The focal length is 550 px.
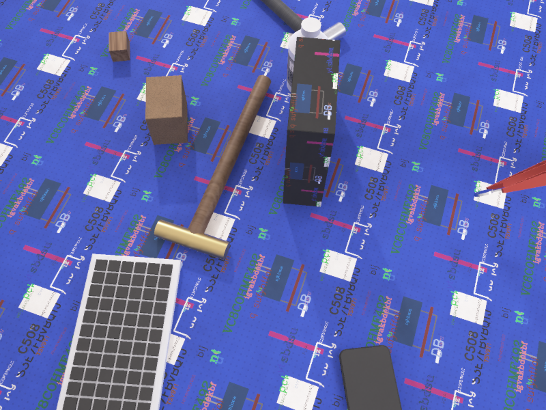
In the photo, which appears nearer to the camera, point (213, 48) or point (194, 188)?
point (194, 188)

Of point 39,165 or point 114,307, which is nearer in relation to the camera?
point 114,307

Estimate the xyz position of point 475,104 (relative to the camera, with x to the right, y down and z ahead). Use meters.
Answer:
(0.348, -0.172, 0.954)

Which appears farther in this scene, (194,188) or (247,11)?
(247,11)

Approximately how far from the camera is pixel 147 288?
0.783 metres

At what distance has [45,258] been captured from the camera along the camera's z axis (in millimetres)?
819

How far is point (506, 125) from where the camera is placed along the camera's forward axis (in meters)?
0.935

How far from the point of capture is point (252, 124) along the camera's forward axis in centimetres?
91.4

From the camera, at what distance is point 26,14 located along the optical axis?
1.035 metres

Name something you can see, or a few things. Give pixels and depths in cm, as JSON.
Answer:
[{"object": "block", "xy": [119, 46], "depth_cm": 96.6}, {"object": "hammer", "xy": [216, 184], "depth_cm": 84.9}, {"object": "box", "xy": [311, 120], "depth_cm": 69.0}]

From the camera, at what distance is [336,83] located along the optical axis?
0.716 m

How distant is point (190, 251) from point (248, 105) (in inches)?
10.39

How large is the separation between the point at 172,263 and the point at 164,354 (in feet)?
0.425

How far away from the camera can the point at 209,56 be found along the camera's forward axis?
995mm

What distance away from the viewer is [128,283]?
0.786 metres

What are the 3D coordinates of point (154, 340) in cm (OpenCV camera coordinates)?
(-16.0, 18.3, 75.0)

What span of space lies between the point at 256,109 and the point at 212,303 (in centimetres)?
33.0

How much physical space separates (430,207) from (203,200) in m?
0.351
